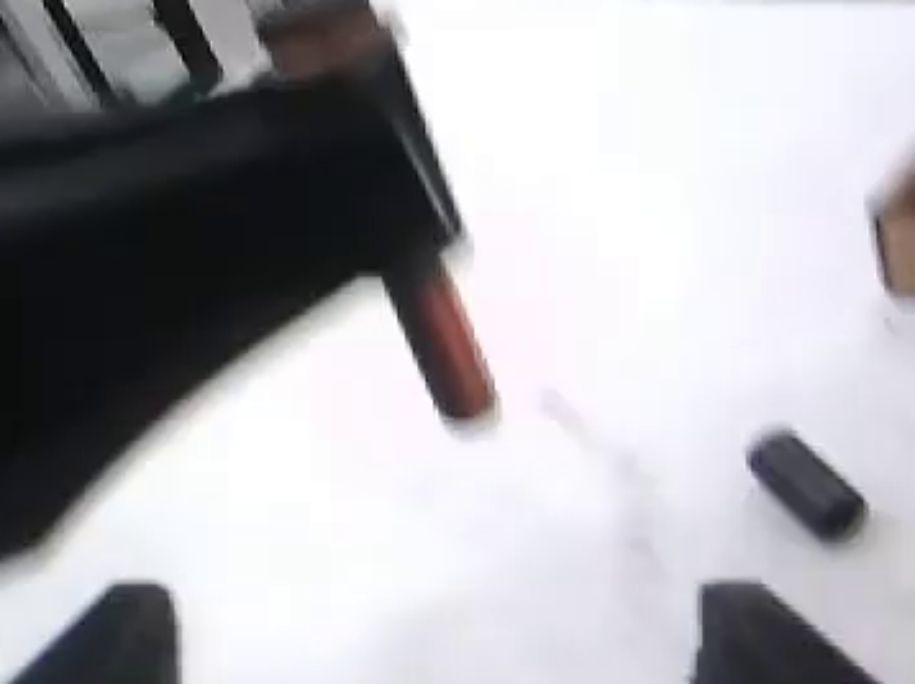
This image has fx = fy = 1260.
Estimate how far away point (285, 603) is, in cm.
40.1
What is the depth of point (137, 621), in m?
0.105
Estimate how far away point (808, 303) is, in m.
0.430
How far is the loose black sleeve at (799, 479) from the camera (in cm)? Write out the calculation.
Real span: about 3.6 cm
Edges: (758, 441), (855, 532)
Apparent span = sqrt((855 - 758)^2 + (532 - 441)^2) = 133 px
Distance from the camera = focal length * real span / apparent span = 1260 * 3.6 / 133 = 34.1 cm
